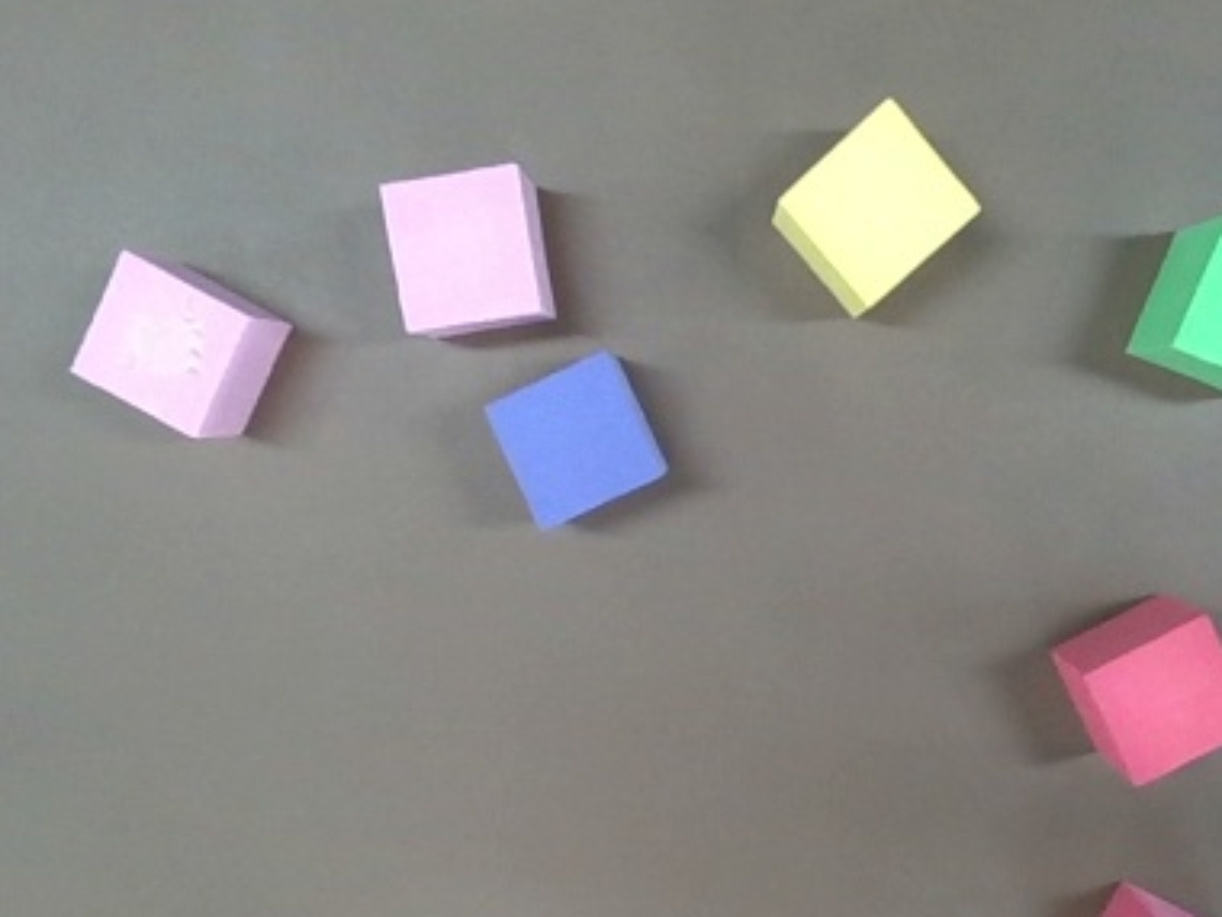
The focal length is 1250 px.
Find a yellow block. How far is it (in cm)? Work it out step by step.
Location: (879, 204)
Edge pixels: (807, 264), (936, 153)
Size in the image = √((936 − 807)² + (264 − 153)²) = 170 px
Actual size ≈ 7.0 cm
Distance from the camera = focal length × actual size / size in the image = 1250 × 7.0 / 170 = 51.5 cm
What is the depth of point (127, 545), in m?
0.624
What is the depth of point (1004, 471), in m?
0.608
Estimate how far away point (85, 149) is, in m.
0.588
